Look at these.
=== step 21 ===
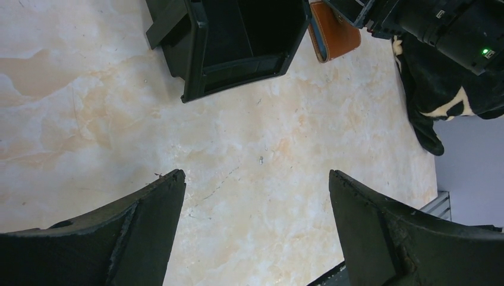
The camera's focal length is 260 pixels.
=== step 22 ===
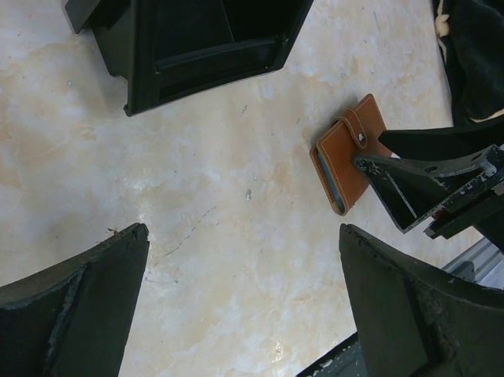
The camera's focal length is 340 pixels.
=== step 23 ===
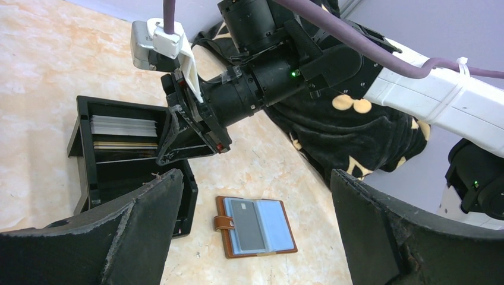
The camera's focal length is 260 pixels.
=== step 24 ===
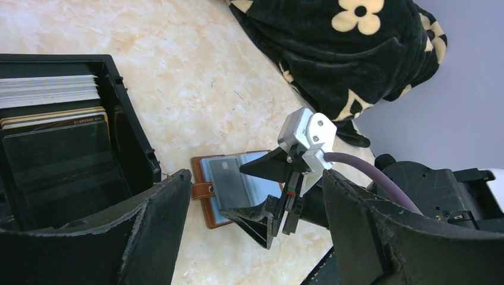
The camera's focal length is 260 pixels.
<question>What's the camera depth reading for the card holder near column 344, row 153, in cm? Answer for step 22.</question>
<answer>About 31.4 cm.</answer>
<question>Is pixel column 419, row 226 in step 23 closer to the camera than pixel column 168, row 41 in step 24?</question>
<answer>Yes.</answer>
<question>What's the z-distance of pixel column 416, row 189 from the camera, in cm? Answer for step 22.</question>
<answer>About 27.7 cm.</answer>
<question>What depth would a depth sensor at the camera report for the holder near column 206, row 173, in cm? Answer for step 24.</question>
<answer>About 36.5 cm.</answer>
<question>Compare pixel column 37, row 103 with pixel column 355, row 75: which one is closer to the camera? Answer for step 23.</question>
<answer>Pixel column 355, row 75.</answer>
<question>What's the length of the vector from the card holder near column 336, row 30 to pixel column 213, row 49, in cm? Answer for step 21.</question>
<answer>About 20.1 cm.</answer>
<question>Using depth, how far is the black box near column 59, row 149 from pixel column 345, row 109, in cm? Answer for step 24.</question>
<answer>About 52.0 cm.</answer>
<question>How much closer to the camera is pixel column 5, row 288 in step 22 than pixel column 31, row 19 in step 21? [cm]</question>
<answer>8.5 cm.</answer>
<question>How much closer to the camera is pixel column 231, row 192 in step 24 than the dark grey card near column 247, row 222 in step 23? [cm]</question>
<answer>5.8 cm.</answer>
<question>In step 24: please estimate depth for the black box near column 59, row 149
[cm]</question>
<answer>About 25.8 cm.</answer>
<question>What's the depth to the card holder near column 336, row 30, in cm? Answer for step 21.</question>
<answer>About 36.0 cm.</answer>
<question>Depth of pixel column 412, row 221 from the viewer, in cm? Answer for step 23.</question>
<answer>About 7.4 cm.</answer>
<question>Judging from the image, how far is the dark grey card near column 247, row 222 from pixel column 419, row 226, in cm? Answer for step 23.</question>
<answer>About 38.7 cm.</answer>
